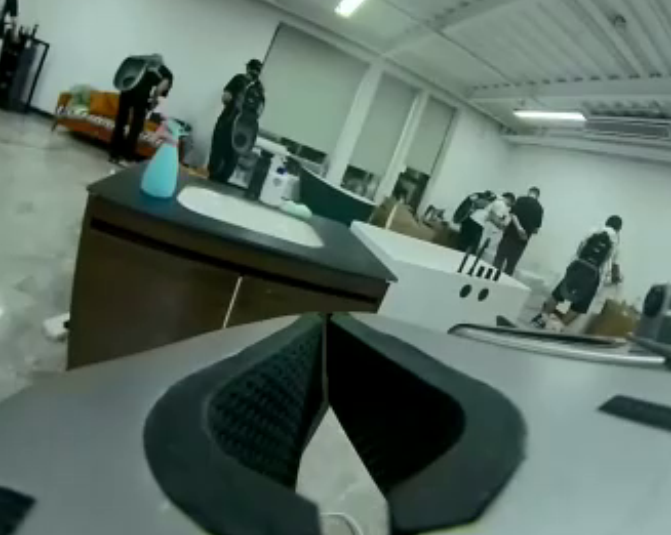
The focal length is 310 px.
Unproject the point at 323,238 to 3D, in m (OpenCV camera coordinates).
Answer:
(-0.038, -0.088, 0.975)

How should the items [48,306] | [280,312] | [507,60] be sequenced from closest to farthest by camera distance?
[280,312], [48,306], [507,60]

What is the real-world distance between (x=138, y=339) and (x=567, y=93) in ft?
14.734

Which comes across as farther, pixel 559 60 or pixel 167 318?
pixel 559 60

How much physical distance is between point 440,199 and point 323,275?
496.5cm

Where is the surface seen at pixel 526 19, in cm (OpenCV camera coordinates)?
(187.0, -215.5, 200.8)

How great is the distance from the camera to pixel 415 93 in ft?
14.671

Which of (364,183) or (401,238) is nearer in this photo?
(401,238)

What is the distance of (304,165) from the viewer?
14.817 ft

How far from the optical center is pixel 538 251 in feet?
15.979

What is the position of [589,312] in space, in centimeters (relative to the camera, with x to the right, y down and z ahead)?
(303.8, 74.2, 334.1)

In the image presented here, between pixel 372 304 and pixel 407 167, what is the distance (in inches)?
181.33

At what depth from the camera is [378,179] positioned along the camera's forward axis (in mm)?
4954

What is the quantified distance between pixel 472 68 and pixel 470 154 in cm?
173.3

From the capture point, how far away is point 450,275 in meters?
2.063

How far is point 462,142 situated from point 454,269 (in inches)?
147.89

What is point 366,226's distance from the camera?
2.426 m

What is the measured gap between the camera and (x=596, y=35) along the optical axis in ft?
5.800

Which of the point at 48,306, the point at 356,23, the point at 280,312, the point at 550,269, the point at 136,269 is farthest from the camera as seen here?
the point at 550,269

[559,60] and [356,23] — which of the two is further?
[356,23]

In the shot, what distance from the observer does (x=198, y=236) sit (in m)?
0.655

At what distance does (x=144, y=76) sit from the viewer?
2392 mm

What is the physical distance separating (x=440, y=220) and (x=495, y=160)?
5.437 feet
